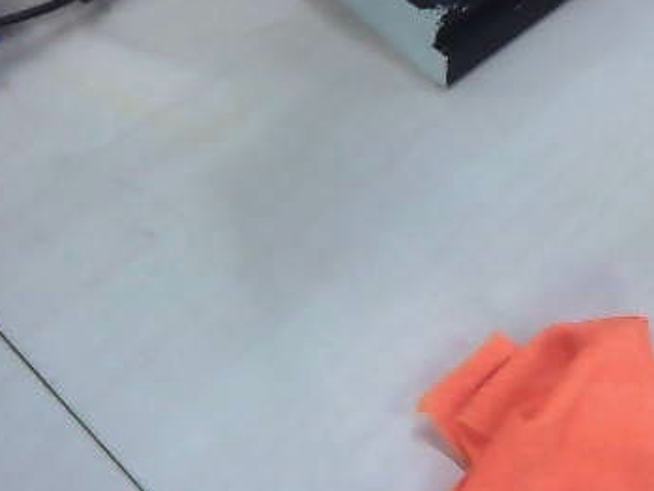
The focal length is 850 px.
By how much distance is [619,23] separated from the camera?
0.633 meters

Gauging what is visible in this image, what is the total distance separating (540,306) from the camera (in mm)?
510

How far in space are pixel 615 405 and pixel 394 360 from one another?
0.420 ft

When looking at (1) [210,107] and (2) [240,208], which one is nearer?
(2) [240,208]

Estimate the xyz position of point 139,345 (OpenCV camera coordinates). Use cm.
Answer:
(-10.8, 5.8, 50.1)

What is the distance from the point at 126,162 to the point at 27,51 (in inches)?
4.68

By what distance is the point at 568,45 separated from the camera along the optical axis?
0.622 metres

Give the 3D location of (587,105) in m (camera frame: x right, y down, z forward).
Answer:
(0.183, -0.098, 0.593)

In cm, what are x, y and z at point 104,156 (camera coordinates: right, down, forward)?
(-14.2, -5.6, 57.1)

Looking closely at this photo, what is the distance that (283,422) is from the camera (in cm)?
47.5

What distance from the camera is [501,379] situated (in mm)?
467

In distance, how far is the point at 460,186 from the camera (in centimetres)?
55.8

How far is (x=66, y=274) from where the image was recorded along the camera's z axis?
1.727 feet

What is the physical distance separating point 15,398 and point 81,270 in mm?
85

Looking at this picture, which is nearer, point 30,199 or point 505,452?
point 505,452

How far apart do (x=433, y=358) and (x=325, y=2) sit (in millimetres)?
293

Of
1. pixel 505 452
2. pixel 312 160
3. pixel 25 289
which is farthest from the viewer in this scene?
pixel 312 160

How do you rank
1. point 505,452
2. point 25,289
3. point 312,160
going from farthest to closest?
point 312,160 > point 25,289 > point 505,452

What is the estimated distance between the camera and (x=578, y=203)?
55.0 cm

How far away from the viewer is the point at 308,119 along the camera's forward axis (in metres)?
0.588

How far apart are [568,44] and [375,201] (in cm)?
20.1

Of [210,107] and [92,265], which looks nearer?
[92,265]

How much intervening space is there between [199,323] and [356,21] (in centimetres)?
26.2
